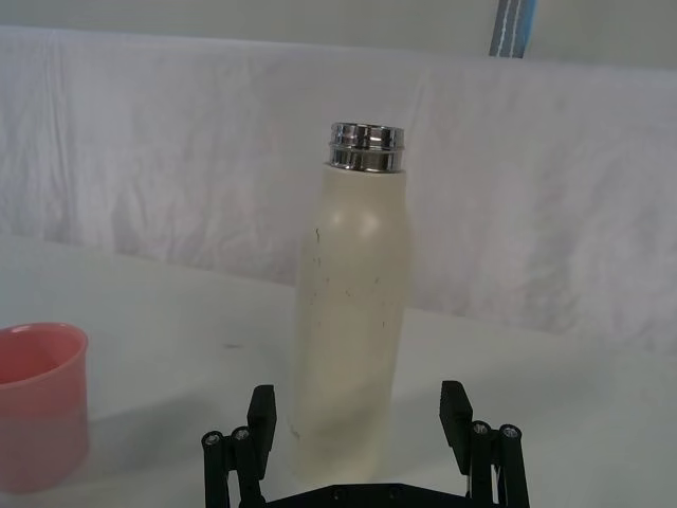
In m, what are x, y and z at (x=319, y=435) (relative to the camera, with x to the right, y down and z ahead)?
(-0.013, 0.104, 0.248)

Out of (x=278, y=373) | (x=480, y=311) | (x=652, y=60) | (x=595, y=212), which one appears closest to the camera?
(x=278, y=373)

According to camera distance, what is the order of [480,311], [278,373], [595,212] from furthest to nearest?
1. [480,311]
2. [595,212]
3. [278,373]

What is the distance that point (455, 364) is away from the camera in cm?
41.7

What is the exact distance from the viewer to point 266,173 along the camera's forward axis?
1.926 feet

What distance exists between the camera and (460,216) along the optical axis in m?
0.541

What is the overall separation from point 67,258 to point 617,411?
0.684 metres

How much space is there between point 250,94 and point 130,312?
0.318 metres

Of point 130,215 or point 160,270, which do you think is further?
point 130,215

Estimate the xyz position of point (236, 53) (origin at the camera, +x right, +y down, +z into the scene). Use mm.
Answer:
(-140, -275, 550)

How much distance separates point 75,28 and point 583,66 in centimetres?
94.4

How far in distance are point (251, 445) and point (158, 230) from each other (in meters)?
0.586

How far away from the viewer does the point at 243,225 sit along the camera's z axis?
2.042ft

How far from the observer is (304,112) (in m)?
0.548

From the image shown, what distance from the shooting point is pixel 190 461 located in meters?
0.280

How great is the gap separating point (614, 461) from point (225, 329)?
36.3 centimetres

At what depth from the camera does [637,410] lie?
1.215 feet

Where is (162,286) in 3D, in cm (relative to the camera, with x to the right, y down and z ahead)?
(-23.0, 3.3, 53.2)

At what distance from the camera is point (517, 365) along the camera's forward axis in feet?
1.390

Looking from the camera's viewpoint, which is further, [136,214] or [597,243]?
[136,214]

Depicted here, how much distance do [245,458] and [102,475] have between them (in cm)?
18.3

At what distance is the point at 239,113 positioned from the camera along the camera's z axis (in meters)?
0.570

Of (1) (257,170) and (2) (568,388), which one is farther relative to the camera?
(1) (257,170)
